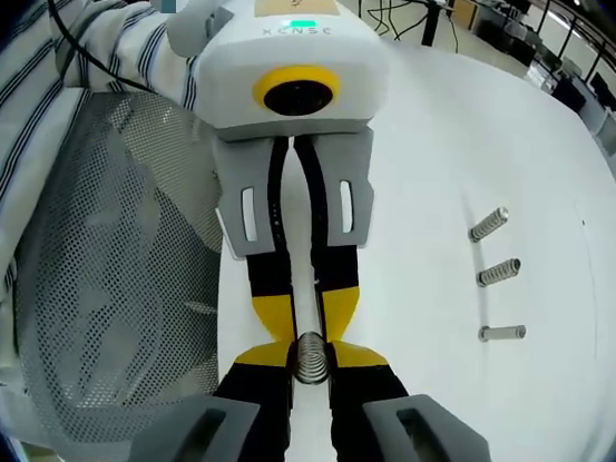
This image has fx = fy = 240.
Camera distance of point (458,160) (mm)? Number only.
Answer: 250
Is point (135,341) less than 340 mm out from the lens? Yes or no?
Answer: yes
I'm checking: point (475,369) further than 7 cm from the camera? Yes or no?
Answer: yes
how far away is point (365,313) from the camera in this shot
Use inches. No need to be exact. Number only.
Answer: 8
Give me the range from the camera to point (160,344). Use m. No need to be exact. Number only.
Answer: 0.17
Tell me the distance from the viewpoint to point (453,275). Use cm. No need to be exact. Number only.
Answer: 20
